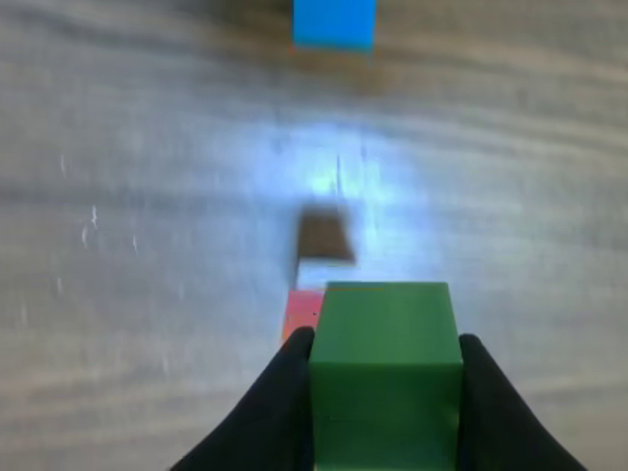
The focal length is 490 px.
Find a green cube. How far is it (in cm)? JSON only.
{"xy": [387, 353], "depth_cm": 8.6}
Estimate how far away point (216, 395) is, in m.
0.241
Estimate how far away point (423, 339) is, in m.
0.087
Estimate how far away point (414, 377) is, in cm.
8.2
